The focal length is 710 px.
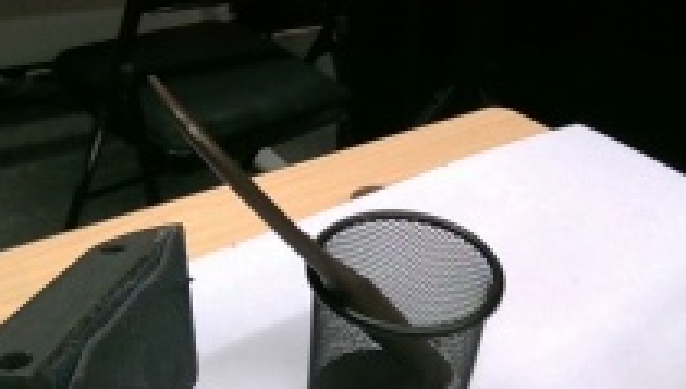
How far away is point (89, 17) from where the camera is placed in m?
1.686

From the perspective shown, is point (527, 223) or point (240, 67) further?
point (240, 67)

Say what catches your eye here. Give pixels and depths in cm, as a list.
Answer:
- cup (406, 341): 28.9 cm

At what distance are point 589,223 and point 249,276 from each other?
270 millimetres

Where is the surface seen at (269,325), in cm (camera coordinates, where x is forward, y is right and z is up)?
(42.6, -4.3, -7.9)

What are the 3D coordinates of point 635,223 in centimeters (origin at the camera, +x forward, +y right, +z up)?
(55.4, 23.7, -2.3)

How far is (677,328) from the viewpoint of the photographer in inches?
17.58

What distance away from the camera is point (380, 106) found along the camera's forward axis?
169.9 centimetres

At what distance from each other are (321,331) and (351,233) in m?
0.054

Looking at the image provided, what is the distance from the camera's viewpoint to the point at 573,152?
652mm

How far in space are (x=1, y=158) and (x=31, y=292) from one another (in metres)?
1.510

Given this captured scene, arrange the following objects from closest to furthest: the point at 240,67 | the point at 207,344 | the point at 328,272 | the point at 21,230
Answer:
1. the point at 328,272
2. the point at 207,344
3. the point at 240,67
4. the point at 21,230

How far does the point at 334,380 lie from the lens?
1.059 feet

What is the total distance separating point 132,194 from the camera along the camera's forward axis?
167.9cm

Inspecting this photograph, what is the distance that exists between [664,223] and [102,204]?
134.3cm

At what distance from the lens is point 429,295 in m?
0.370

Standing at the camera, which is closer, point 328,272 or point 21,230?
point 328,272

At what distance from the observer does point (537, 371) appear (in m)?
0.406
